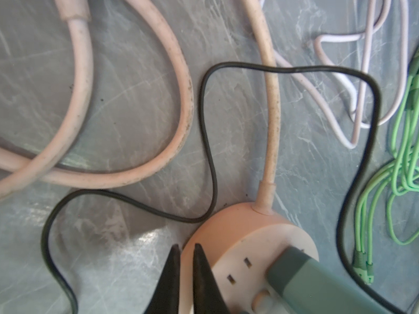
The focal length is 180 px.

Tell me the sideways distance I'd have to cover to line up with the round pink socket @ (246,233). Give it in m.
Right: 0.033m.

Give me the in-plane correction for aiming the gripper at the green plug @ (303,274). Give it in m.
Right: 0.060m, then down: 0.003m.

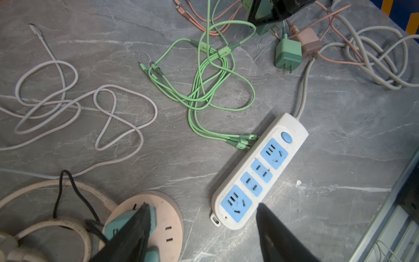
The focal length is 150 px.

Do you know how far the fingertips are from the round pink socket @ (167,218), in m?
Roughly 0.123m.

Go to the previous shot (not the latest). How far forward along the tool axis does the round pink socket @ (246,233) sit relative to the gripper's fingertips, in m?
Roughly 0.006m.

